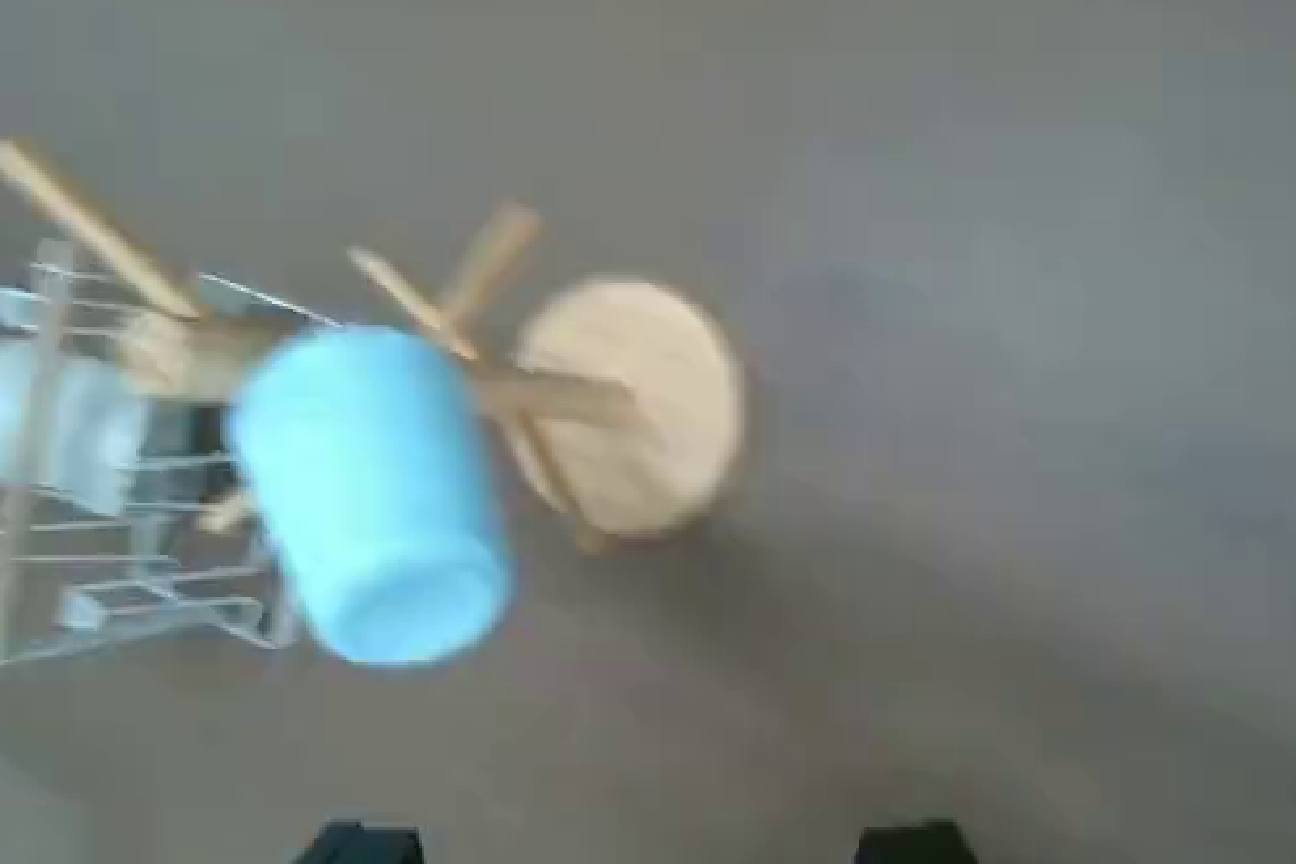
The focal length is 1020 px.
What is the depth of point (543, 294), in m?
0.630
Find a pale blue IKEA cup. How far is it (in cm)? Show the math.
Location: (354, 435)
Edges: (311, 330), (450, 652)
Apparent size = √((450 - 311)² + (652 - 330)²) = 351 px
Physical size ≈ 10.6 cm
Distance = focal length × physical size / apparent size = 1020 × 10.6 / 351 = 30.8 cm
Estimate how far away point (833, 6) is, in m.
0.561
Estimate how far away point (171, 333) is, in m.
0.292
